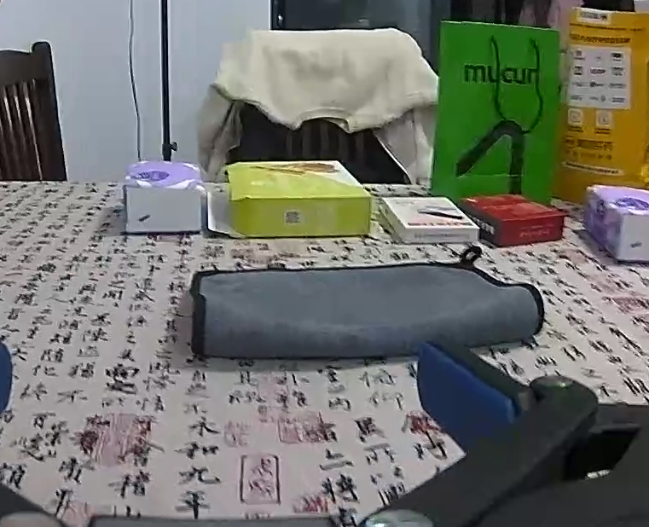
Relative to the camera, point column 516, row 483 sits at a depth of 0.073 metres.
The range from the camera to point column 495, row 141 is 0.915 metres.
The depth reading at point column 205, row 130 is 1.705 metres.
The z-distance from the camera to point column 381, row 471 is 0.377 metres.
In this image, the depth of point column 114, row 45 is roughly 2.067 metres.
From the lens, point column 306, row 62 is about 1.686 metres away.
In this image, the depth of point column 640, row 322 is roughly 0.574 metres.
